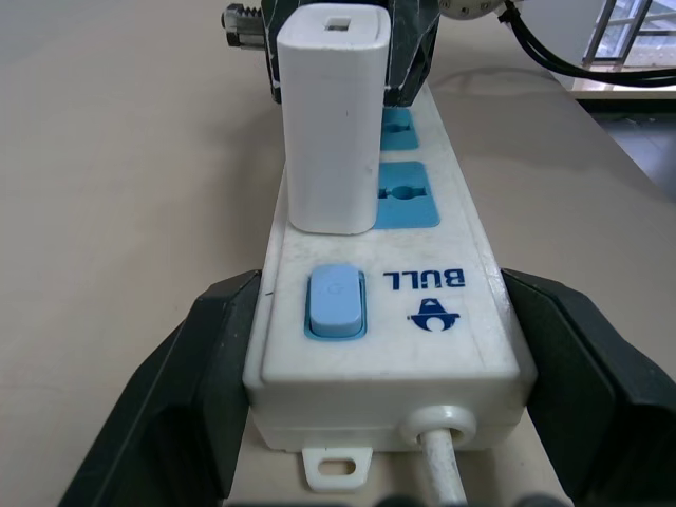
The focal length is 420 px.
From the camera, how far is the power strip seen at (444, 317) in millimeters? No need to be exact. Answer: 88 millimeters
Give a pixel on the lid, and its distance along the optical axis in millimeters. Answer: No lid in view, so I can't say.
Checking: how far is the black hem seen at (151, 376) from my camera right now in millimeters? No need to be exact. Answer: I can't see the black hem here.
